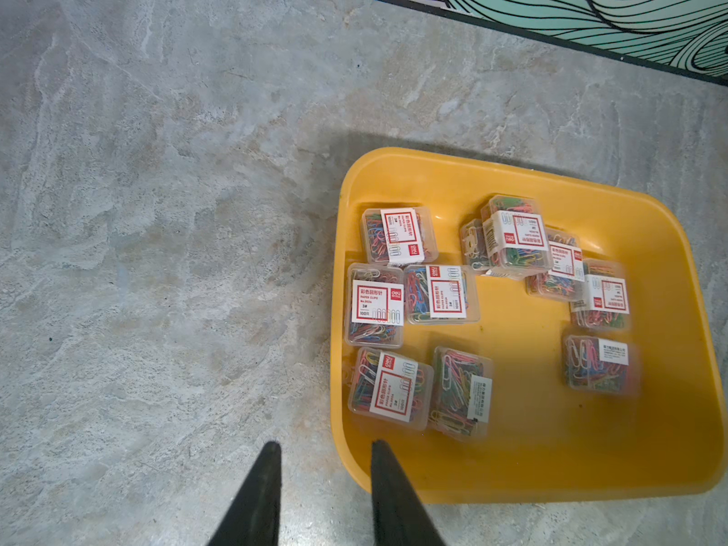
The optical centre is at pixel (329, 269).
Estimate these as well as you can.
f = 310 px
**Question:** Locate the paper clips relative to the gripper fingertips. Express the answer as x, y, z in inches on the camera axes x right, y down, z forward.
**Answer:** (1.8, -1.1, 7.0)

